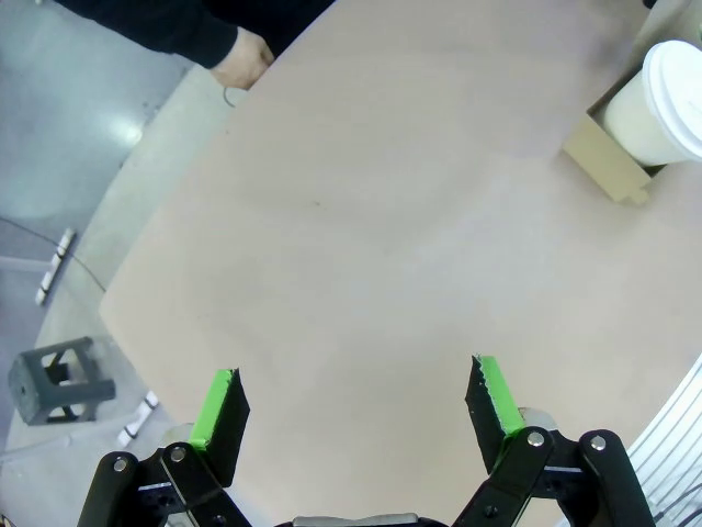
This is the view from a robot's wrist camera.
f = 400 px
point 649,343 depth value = 32 centimetres
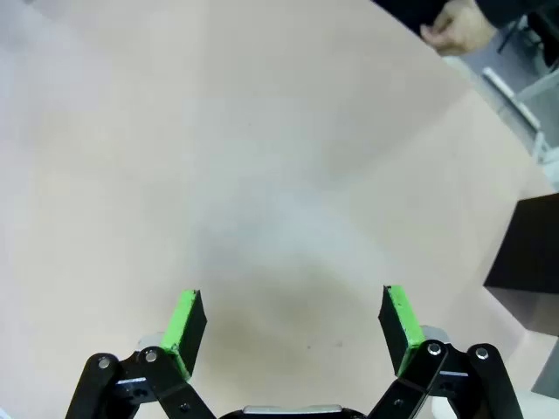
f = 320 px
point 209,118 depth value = 26 centimetres
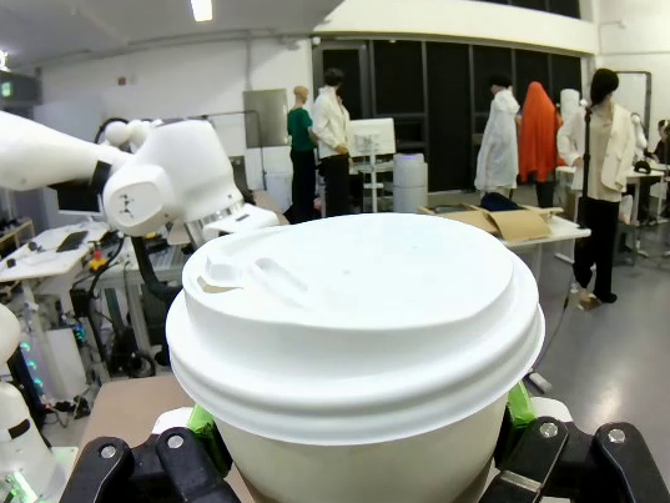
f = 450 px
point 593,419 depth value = 188 centimetres
